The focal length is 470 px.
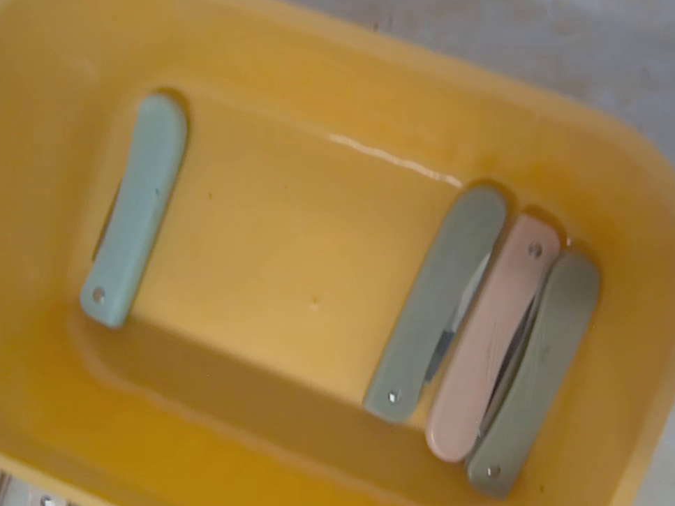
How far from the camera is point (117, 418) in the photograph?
0.650 feet

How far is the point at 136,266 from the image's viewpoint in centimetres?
21.3

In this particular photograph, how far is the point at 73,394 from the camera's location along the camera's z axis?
0.653 feet

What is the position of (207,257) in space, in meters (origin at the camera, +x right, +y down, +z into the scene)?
(-0.057, 0.003, 0.218)

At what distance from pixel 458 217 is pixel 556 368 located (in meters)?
0.067

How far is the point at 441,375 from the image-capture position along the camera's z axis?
19.2 centimetres

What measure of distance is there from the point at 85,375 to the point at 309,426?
0.324 ft

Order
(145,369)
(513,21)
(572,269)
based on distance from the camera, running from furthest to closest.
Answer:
1. (145,369)
2. (513,21)
3. (572,269)

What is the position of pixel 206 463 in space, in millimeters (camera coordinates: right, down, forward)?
(-54, 82, 192)

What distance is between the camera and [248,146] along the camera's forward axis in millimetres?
214

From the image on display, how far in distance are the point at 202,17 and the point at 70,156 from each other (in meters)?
0.084

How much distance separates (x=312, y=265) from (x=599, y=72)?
0.457ft

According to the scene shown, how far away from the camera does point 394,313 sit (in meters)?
0.200

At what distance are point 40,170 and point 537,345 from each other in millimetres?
201

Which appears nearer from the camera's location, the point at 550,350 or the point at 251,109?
the point at 550,350

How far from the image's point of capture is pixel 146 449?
0.188 m

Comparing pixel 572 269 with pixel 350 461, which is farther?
pixel 350 461

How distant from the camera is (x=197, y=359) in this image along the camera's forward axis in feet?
0.716

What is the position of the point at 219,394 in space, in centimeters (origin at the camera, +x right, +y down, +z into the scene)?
(-5.3, 6.1, 21.5)

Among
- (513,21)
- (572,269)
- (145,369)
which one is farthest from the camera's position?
(145,369)

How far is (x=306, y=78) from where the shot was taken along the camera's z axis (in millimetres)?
174

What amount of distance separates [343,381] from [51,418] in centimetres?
11.3
